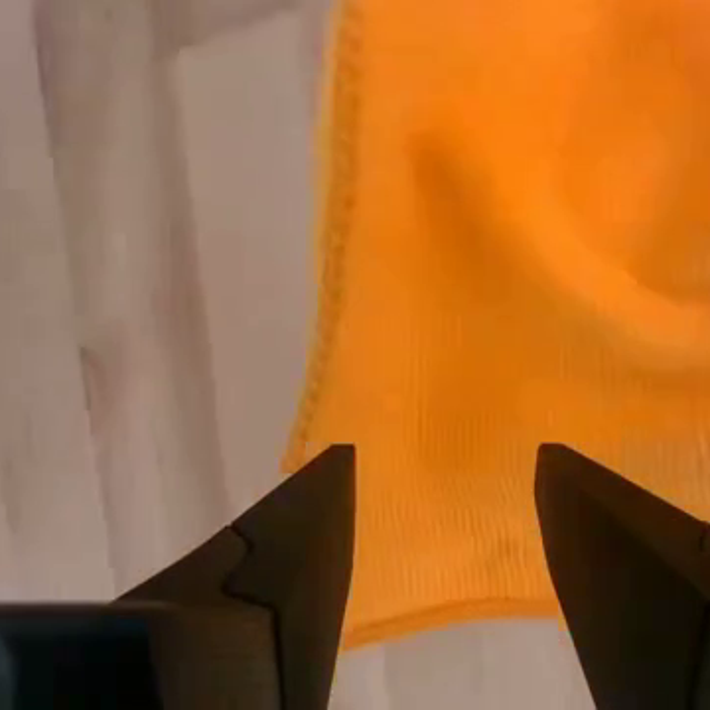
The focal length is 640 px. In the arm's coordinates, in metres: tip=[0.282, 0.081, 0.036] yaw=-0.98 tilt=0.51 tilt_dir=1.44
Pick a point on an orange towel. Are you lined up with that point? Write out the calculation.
Orange towel: pixel (673, 245)
Going straight down, the gripper lands at: (511, 435)
Gap right in the picture ≈ 0.034 m
Gap up in the picture ≈ 0.041 m
Picture right, in the arm's axes = (cos(yaw), sin(yaw)) = (cos(-0.98), sin(-0.98)) = (0.557, -0.830)
Picture up, in the arm's axes = (-sin(yaw), cos(yaw)) = (0.830, 0.557)
Move = gap right * picture right + gap up * picture up = 0.034 * (0.557, -0.830) + 0.041 * (0.830, 0.557) = (0.053, -0.005) m
Goal = tip + move = (0.282, 0.081) + (0.053, -0.005) = (0.335, 0.076) m
Length of the move = sqrt(0.053^2 + (-0.005)^2) = 0.053 m
Lined up (within 0.02 m)? 0.053 >= 0.02, so no
